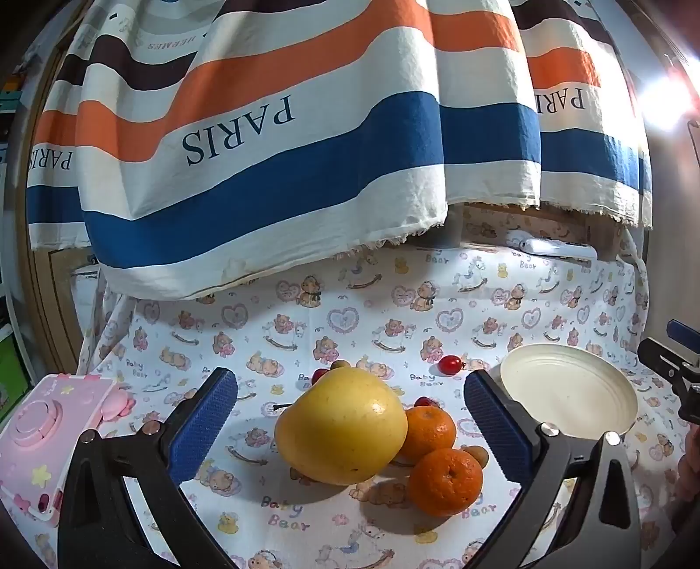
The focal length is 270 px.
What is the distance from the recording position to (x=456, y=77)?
0.674 ft

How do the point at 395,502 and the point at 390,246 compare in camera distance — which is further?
the point at 390,246

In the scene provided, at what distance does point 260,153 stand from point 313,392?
21.8 cm

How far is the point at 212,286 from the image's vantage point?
0.240 meters

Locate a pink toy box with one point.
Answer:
(48, 442)

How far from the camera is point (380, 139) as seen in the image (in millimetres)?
189

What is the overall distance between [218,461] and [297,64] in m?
0.385

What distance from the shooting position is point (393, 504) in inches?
5.72

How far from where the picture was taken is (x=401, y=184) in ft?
0.610

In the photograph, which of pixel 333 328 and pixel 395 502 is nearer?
pixel 395 502

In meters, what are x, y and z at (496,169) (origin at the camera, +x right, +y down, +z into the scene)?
(0.151, -0.126, 0.224)

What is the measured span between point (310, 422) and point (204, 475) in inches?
4.75

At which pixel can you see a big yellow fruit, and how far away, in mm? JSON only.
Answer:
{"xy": [344, 427], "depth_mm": 138}

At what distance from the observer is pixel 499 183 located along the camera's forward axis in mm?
226

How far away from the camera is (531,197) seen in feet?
0.705

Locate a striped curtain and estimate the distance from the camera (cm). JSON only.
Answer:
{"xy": [285, 131], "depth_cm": 22.0}

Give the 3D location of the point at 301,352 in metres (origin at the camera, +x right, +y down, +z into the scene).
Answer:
(-0.057, 0.073, 0.320)

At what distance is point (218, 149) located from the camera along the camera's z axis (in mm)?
227

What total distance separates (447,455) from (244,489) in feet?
0.492

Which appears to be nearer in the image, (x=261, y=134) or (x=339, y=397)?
(x=339, y=397)
